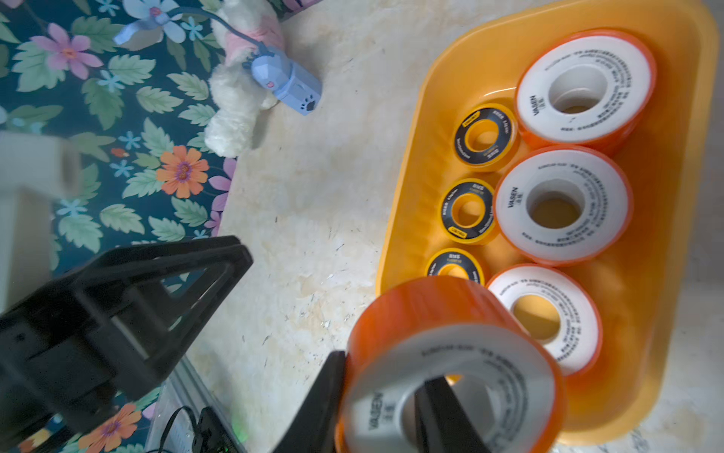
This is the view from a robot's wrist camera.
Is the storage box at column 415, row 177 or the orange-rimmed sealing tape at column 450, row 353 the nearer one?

orange-rimmed sealing tape

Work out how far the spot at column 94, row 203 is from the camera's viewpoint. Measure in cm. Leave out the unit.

45.9

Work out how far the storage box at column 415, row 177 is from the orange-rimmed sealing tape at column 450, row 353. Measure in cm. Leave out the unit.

16.1

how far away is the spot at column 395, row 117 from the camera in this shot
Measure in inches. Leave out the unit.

12.2

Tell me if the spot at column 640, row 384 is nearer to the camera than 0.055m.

No

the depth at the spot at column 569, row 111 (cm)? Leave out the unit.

18.4

